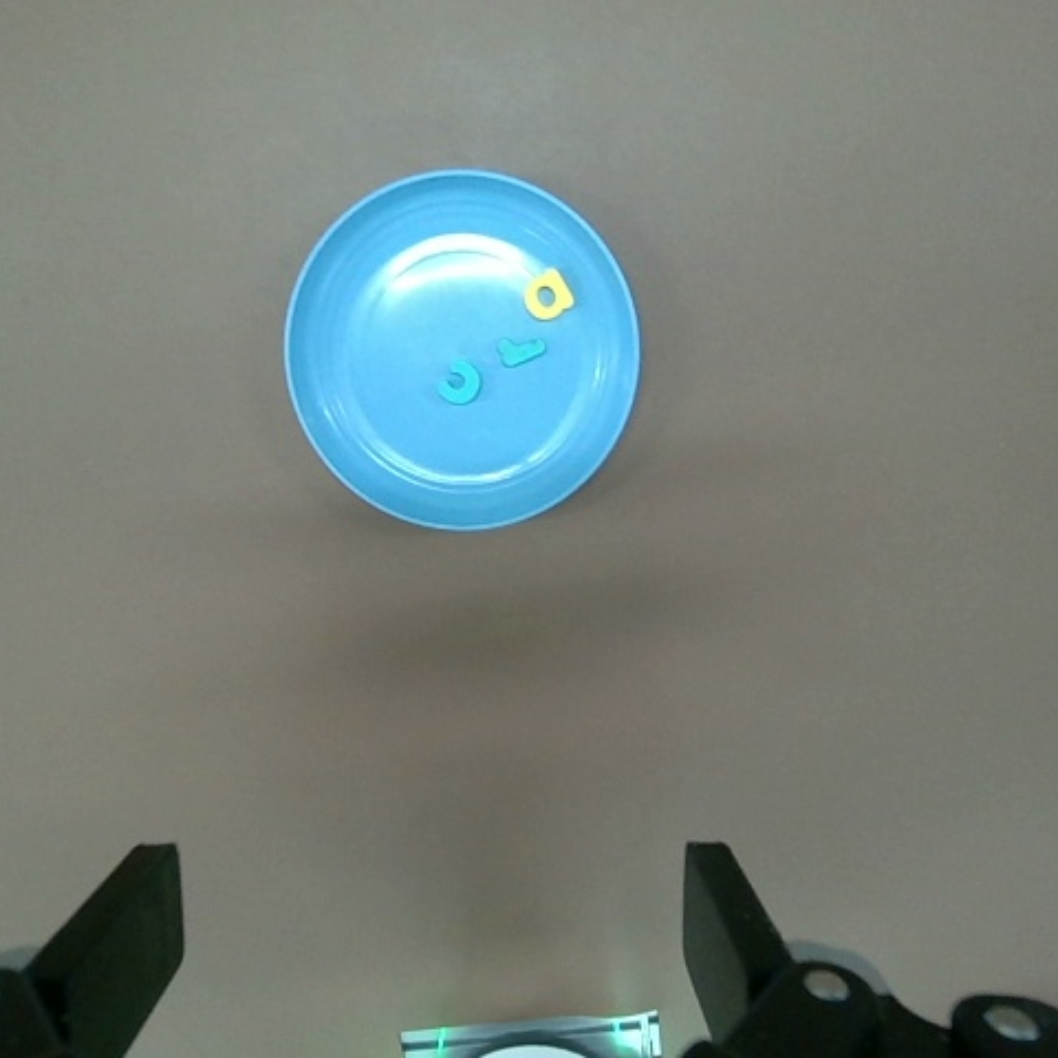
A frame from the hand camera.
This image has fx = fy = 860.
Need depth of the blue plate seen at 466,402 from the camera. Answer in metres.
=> Maybe 0.49 metres.
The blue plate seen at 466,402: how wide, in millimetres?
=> It's about 195 millimetres across.
